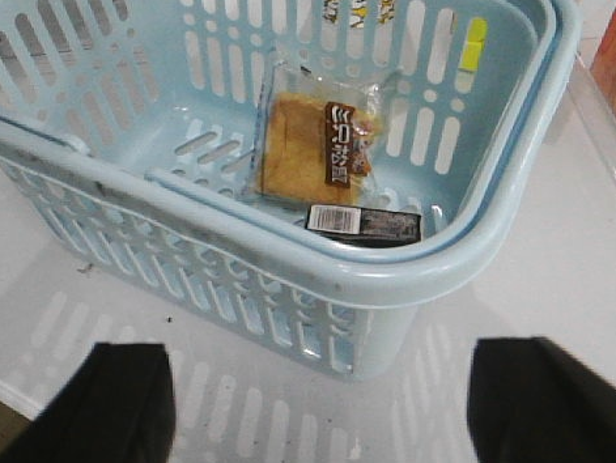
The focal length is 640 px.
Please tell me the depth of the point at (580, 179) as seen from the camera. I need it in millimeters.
502
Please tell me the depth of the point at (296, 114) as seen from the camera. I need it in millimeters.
439
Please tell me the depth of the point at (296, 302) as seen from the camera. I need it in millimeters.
327
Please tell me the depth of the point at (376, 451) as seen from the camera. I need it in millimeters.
385
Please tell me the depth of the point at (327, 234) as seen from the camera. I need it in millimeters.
402
